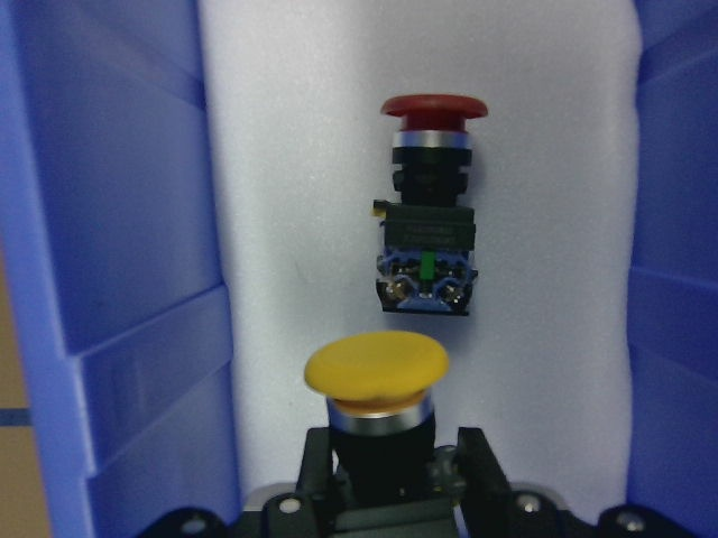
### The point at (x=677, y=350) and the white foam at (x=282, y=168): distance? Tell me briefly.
Estimated: 16.4 cm.

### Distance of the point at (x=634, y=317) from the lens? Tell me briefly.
21.1 cm or so.

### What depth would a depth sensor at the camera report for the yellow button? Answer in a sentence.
It's about 14.4 cm away.

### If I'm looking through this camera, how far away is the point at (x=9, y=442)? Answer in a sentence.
The point at (x=9, y=442) sits about 27.0 cm away.

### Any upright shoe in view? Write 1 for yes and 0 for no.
0

